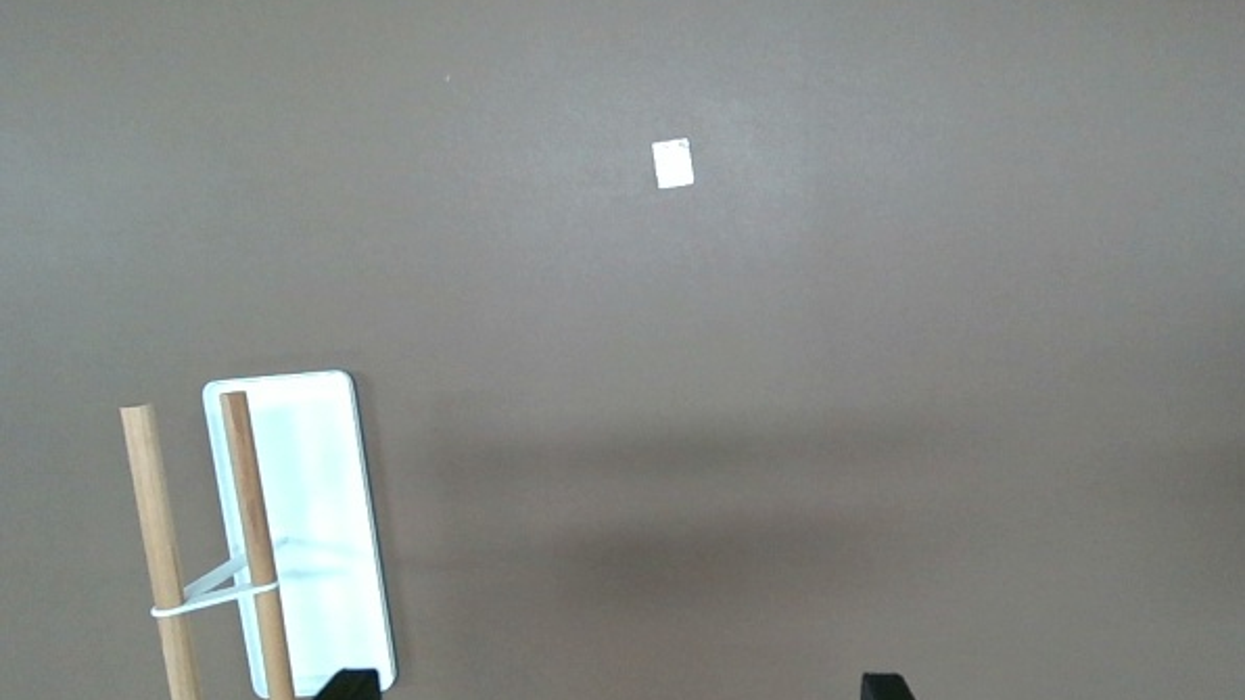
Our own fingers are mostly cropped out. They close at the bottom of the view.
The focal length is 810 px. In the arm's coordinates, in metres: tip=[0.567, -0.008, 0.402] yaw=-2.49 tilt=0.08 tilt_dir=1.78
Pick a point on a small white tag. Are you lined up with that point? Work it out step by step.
Small white tag: at (671, 153)
Where the gripper would land: (681, 377)
Offset right in the image ≈ -0.003 m
Offset up in the image ≈ 0.152 m
Image right, in the arm's axes = (cos(yaw), sin(yaw)) = (cos(-2.49), sin(-2.49)) = (-0.795, -0.606)
Image up, in the arm's axes = (-sin(yaw), cos(yaw)) = (0.606, -0.795)
Move = offset right × image right + offset up × image up = -0.003 × (-0.795, -0.606) + 0.152 × (0.606, -0.795) = (0.094, -0.119) m
Goal = tip + move = (0.567, -0.008) + (0.094, -0.119) = (0.661, -0.127) m
Distance to move = √(0.094² + (-0.119)²) = 0.152 m
Lined up (within 0.02 m)? 0.152 ≥ 0.02, so no
